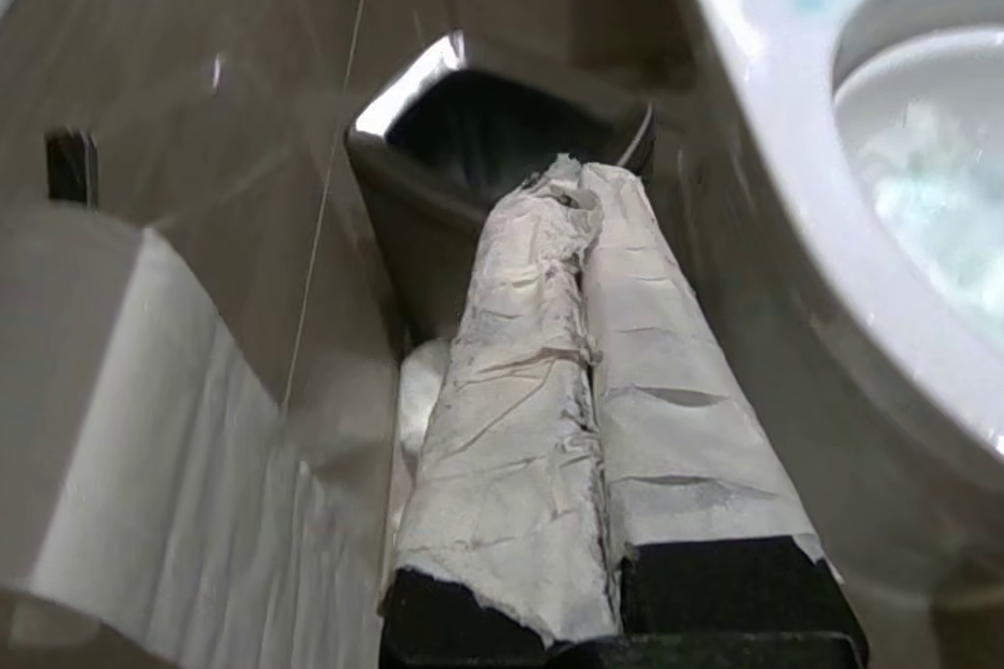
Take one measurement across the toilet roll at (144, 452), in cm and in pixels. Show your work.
Real size ≈ 9.8 cm
Edge pixels: (102, 622), (189, 271)
Apparent size = √((189 − 102)² + (622 − 271)²) = 362 px
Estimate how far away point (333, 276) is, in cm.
72.9
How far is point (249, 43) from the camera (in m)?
0.57
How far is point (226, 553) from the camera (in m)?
0.28
